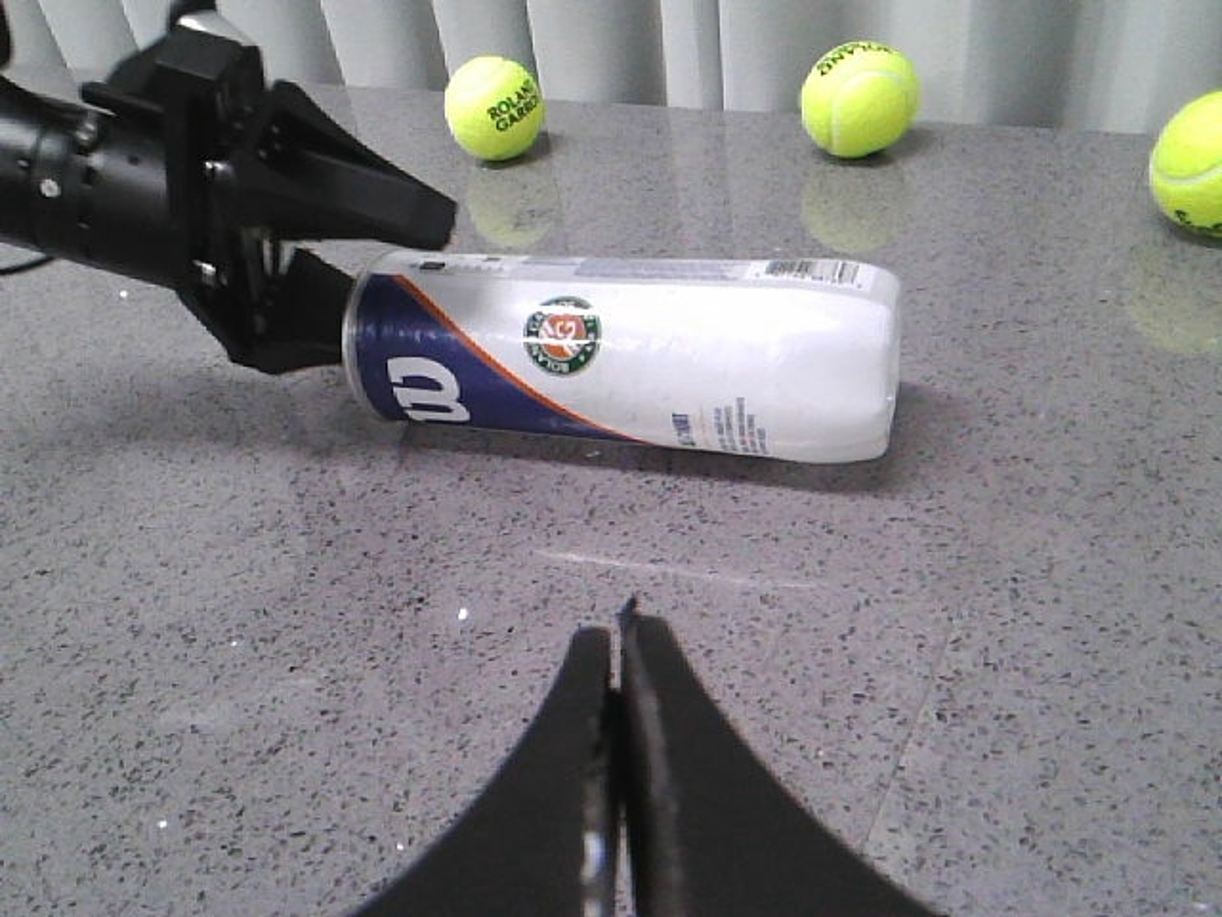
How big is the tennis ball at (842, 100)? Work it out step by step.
Real size ≈ 6.8 cm
Edges: (800, 100), (917, 100)
Apparent size = 917 − 800 = 117 px
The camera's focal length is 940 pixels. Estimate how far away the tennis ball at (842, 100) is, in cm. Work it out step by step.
Depth = focal length × real size ÷ apparent size = 940 × 6.8 ÷ 117 = 54.6 cm
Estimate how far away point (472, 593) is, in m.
0.330
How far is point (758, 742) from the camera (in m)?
0.270
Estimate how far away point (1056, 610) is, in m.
0.294
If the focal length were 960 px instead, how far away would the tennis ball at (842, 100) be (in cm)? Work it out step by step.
Depth = focal length × real size ÷ apparent size = 960 × 6.8 ÷ 117 = 55.8 cm
